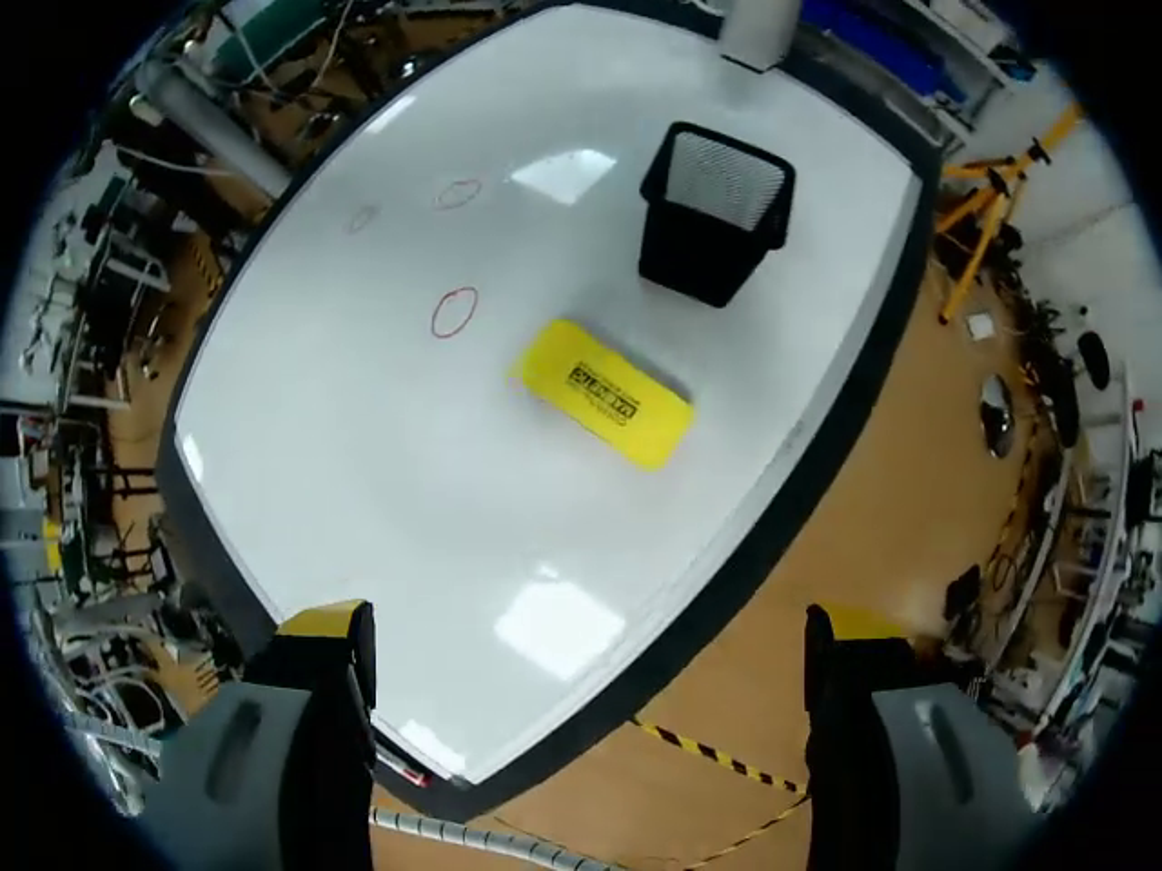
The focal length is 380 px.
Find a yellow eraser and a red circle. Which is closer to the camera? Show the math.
Yellow eraser: at (571, 371), depth ≈ 23.2 cm
Red circle: at (458, 291), depth ≈ 26.5 cm
Comparison: 23.2 < 26.5
Closer: yellow eraser
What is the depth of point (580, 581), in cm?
25.2
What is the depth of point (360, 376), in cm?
26.7
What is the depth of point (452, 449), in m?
0.260
